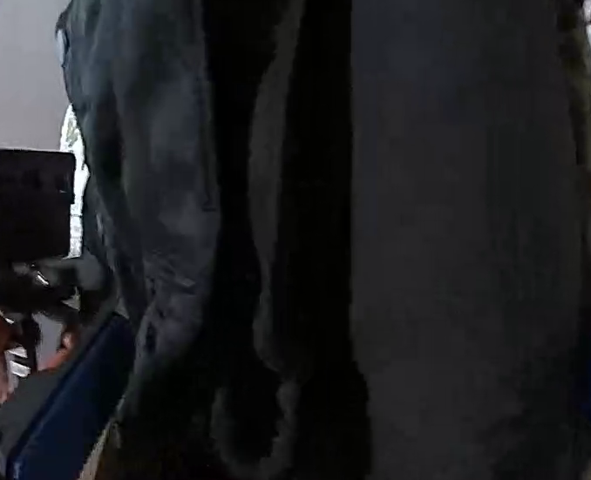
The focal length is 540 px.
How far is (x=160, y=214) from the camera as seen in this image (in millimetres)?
105

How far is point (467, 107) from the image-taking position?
0.086 meters

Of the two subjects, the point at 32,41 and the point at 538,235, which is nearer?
the point at 538,235

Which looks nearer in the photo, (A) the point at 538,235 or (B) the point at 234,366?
(A) the point at 538,235

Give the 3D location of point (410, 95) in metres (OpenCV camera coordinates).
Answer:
(0.020, -0.025, 0.090)

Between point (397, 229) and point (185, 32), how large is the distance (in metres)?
0.052

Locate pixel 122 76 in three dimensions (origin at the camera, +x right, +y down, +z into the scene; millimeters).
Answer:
(-37, -33, 103)

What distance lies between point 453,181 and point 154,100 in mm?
59

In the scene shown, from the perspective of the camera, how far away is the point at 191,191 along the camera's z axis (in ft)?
0.319

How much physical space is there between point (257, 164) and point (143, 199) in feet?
0.100

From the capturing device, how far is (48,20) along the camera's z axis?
157.1 cm

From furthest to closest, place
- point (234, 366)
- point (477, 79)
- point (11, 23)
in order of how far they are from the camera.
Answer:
point (11, 23) → point (234, 366) → point (477, 79)

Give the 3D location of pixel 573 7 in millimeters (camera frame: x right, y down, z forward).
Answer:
(60, -49, 96)

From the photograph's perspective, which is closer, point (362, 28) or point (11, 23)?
point (362, 28)

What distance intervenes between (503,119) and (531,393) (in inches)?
1.94

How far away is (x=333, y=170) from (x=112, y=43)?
55 millimetres

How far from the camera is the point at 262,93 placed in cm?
9.2

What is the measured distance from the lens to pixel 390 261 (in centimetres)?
9.6

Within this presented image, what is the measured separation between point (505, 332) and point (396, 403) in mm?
26

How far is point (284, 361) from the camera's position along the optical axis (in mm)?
98

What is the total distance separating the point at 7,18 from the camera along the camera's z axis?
59.09 inches

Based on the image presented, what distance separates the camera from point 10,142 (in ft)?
5.090

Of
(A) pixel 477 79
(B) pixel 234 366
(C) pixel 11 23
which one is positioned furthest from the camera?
(C) pixel 11 23
